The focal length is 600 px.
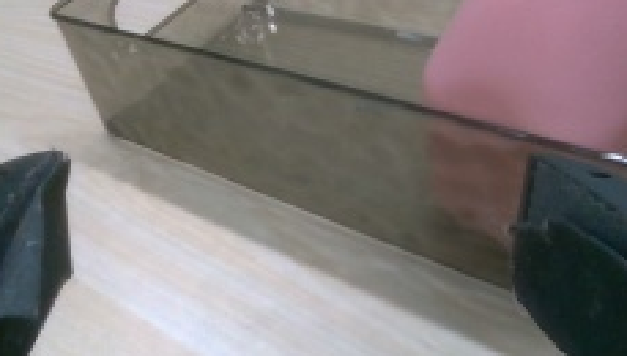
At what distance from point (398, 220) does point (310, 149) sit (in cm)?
4.3

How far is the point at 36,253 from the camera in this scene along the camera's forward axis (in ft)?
0.26

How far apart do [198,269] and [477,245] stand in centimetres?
11.1

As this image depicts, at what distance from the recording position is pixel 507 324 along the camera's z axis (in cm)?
22.2

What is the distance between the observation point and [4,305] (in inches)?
2.76

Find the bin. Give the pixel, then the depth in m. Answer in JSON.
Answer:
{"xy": [272, 108], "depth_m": 0.224}

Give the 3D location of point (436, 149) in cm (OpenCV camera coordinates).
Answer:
(3.8, -0.9, 19.5)

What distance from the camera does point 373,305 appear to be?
231 mm

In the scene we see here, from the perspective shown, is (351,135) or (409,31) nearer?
(351,135)

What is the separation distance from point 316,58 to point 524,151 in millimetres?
191

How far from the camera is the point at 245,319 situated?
0.761 feet

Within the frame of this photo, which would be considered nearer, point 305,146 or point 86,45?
point 305,146

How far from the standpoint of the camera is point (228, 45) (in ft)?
1.21

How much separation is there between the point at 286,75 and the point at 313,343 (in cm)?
9.8

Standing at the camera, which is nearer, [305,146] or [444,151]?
[444,151]

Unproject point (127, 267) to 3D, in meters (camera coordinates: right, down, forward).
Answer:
(-0.082, 0.039, 0.255)

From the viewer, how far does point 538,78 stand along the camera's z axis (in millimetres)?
174

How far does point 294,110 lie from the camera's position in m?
0.22

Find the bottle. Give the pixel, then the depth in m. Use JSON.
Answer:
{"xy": [565, 47], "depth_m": 0.169}
